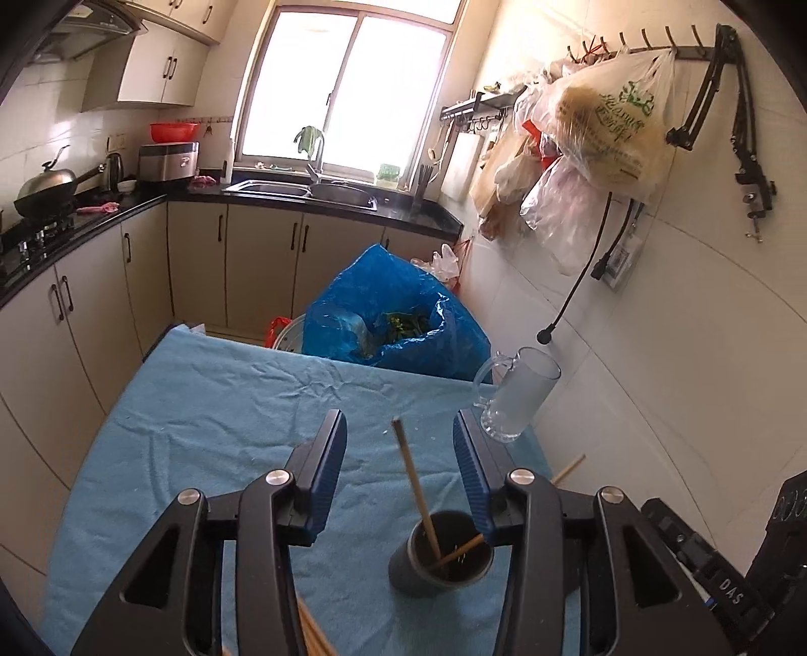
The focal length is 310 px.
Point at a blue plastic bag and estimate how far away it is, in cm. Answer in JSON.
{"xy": [394, 308], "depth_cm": 80.6}
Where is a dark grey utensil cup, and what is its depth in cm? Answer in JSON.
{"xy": [440, 560], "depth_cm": 24.8}
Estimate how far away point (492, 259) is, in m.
1.03
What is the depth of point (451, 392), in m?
0.56
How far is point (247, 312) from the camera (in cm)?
146.6
